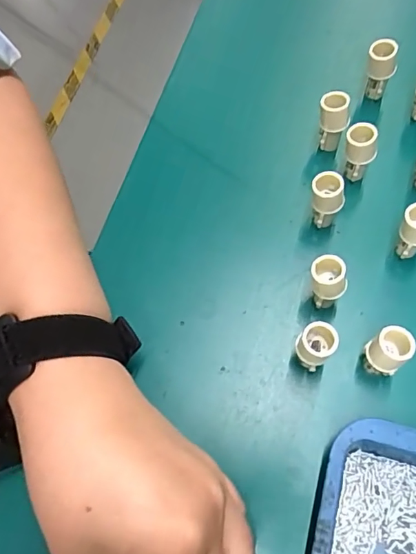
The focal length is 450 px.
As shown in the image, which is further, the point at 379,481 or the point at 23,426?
the point at 379,481

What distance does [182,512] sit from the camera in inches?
7.13

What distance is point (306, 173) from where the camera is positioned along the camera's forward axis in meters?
0.335

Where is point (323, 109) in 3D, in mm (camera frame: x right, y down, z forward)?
(76, -111, 296)

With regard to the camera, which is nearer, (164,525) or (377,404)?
(164,525)

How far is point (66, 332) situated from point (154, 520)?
3.78 inches

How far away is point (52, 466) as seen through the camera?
193mm

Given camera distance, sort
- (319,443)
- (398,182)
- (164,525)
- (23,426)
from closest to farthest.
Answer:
(164,525) < (23,426) < (319,443) < (398,182)

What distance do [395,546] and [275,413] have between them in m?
0.087

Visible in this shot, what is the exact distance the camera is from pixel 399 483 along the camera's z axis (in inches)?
9.22

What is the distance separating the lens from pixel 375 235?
11.87 inches

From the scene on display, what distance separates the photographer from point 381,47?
31.0cm

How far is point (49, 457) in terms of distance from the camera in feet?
0.636

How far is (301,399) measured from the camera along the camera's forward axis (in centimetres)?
26.5

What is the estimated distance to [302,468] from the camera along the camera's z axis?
24.8cm

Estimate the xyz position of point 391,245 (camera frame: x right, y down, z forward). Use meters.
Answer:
(0.121, -0.021, 0.293)

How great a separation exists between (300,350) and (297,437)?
5.1cm

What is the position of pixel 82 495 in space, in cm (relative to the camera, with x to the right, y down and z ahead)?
(-5.1, 8.9, 18.5)

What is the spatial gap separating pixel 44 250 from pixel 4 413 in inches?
3.35

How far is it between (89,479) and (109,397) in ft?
0.129

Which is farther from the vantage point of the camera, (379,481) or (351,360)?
(351,360)

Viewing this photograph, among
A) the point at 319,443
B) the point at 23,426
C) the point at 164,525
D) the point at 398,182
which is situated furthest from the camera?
the point at 398,182
